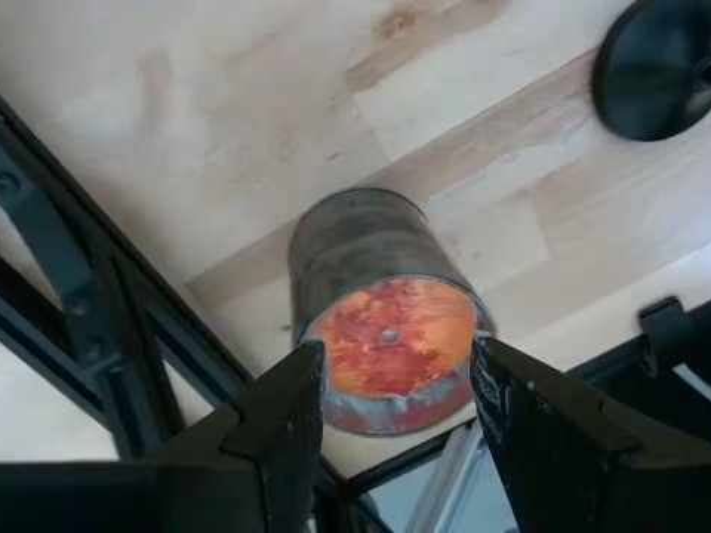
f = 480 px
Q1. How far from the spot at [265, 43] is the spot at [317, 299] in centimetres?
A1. 11.0 cm

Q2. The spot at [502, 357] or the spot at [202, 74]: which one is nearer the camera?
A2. the spot at [502, 357]

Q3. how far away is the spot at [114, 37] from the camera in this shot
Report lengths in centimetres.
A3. 19.0 cm

